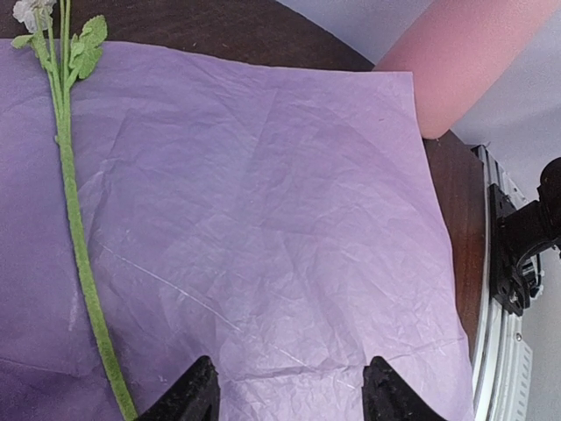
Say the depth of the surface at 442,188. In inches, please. 11.9 inches.
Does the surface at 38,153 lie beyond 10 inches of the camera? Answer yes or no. No.
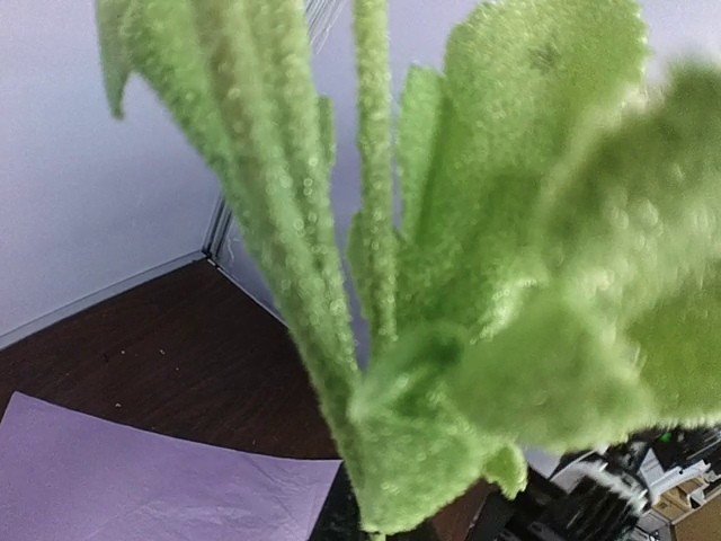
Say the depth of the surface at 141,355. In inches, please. 18.1 inches.
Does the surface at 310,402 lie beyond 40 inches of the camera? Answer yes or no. No.
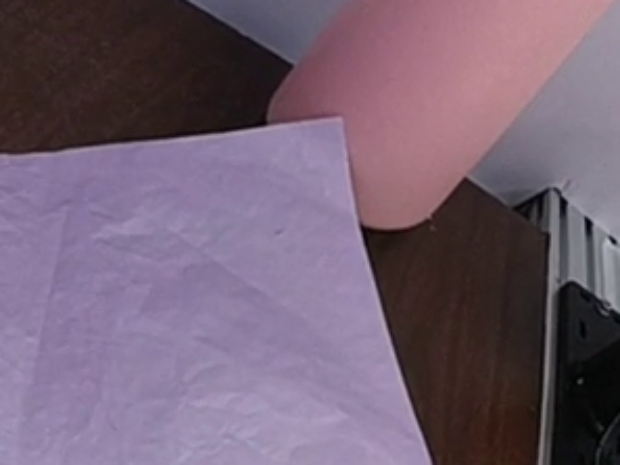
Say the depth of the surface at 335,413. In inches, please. 11.9 inches.
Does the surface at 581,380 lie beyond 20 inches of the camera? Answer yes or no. No.
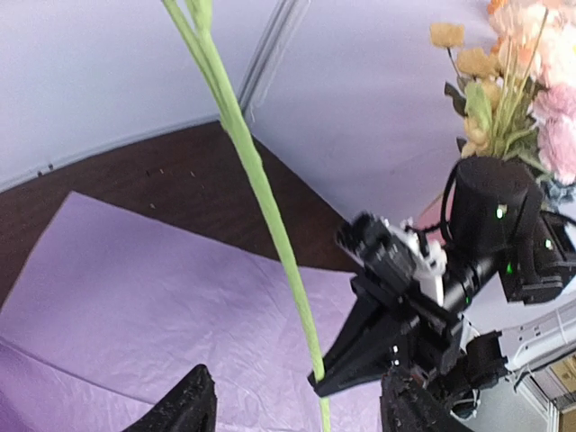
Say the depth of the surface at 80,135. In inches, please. 17.1 inches.
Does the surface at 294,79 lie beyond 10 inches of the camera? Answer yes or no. Yes.
